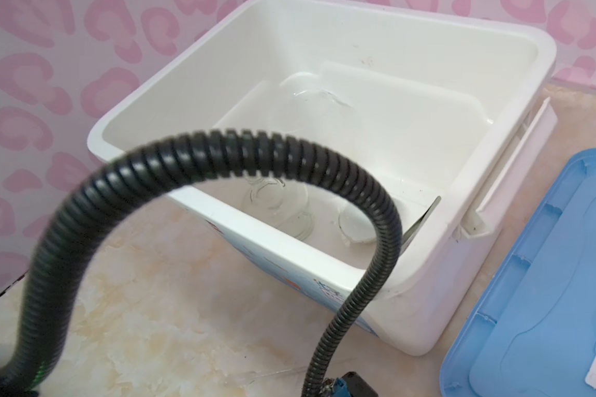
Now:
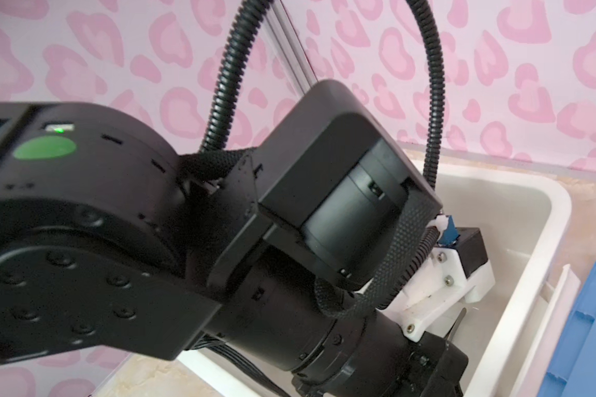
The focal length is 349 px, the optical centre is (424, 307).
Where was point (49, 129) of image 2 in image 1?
moved
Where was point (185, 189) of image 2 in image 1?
moved
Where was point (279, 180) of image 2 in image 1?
moved
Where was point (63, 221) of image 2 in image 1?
moved
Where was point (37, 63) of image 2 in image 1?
out of view
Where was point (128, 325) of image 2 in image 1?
moved
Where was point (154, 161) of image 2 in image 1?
moved
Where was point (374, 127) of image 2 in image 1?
moved
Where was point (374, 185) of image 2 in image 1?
moved
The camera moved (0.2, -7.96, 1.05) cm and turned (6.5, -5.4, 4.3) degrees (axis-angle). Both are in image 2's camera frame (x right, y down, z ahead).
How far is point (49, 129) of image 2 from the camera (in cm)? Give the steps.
Same point in image 1: it moved, so can't triangulate
Depth by eye ≈ 11.4 cm
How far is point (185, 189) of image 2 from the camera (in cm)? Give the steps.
Same point in image 1: it moved, so can't triangulate
Depth by eye ≈ 14.5 cm
